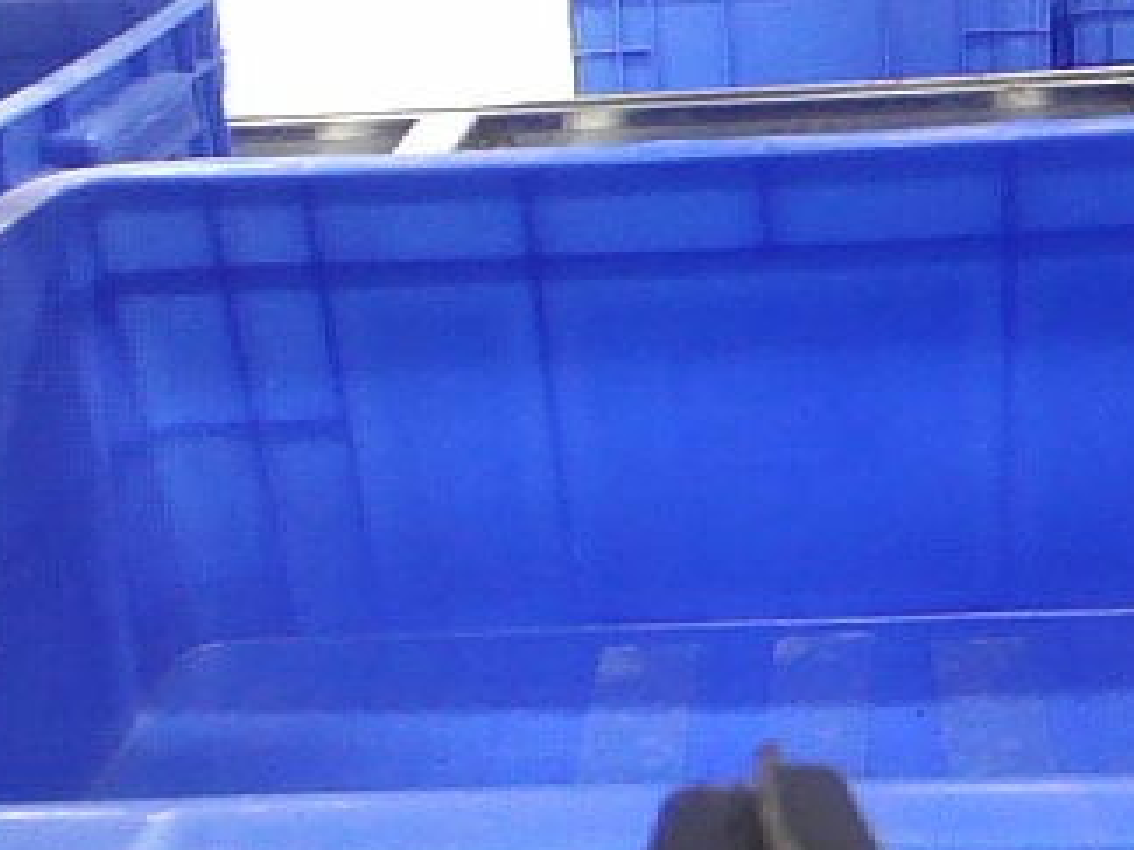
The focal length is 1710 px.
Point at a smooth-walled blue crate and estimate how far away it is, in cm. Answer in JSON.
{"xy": [901, 5], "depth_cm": 140.6}
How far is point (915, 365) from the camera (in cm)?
50.3
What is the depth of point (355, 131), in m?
1.128
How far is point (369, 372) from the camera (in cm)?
51.3
